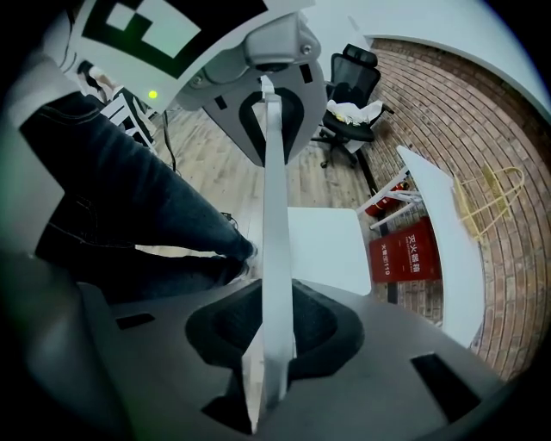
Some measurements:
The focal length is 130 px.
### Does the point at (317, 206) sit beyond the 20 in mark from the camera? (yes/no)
Yes.

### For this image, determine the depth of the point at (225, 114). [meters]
Close to 0.09 m.

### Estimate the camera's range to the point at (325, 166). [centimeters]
Somewhere near 125 cm.

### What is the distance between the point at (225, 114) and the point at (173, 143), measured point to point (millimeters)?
Close to 1944 mm.

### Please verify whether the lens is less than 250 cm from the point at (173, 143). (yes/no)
Yes.

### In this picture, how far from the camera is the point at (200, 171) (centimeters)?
That's 111 cm.

